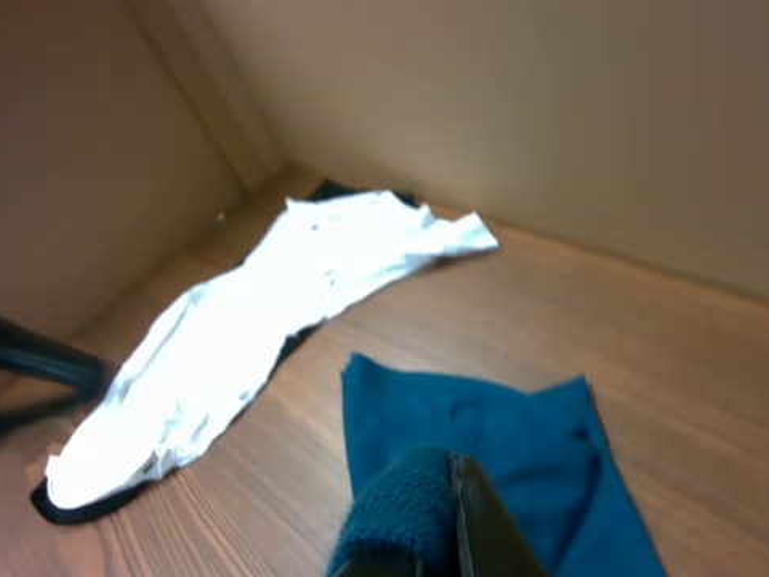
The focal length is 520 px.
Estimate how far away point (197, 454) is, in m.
0.61
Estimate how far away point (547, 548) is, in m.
0.44
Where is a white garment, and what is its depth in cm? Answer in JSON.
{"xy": [348, 242], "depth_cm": 80.5}
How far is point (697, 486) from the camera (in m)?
0.44
